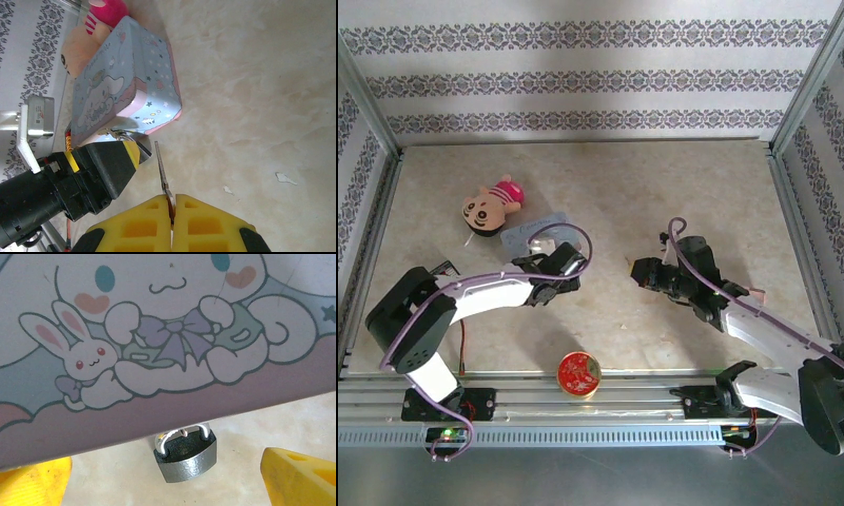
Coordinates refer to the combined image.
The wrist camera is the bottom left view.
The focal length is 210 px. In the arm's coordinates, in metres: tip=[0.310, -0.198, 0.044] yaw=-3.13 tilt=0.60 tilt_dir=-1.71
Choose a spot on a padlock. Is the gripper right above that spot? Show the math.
Padlock: at (184, 456)
Where the gripper would land: (163, 451)
Offset right in the image ≈ 0.011 m
Offset up in the image ≈ -0.002 m
Image right, in the arm's axes = (cos(yaw), sin(yaw)) = (cos(-3.13), sin(-3.13)) = (-1.000, -0.012)
Image up, in the arm's axes = (-sin(yaw), cos(yaw)) = (0.012, -1.000)
Move = offset right × image right + offset up × image up = 0.011 × (-1.000, -0.012) + (-0.002) × (0.012, -1.000) = (-0.011, 0.002) m
Target = tip + move = (0.310, -0.198) + (-0.011, 0.002) = (0.299, -0.196) m
Distance to move = √((-0.011)² + 0.002²) = 0.011 m
Lined up (within 0.02 m)? 0.011 < 0.02, so yes
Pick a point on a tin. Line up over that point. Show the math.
Tin: at (157, 332)
Where the gripper would land: (163, 451)
Offset right in the image ≈ -0.007 m
Offset up in the image ≈ 0.042 m
Image right, in the arm's axes = (cos(yaw), sin(yaw)) = (cos(-3.13), sin(-3.13)) = (-1.000, -0.012)
Image up, in the arm's axes = (-sin(yaw), cos(yaw)) = (0.012, -1.000)
Move = offset right × image right + offset up × image up = -0.007 × (-1.000, -0.012) + 0.042 × (0.012, -1.000) = (0.008, -0.042) m
Target = tip + move = (0.310, -0.198) + (0.008, -0.042) = (0.318, -0.240) m
Distance to move = √(0.008² + (-0.042)²) = 0.043 m
Lined up already (within 0.02 m)? 0.043 ≥ 0.02, so no
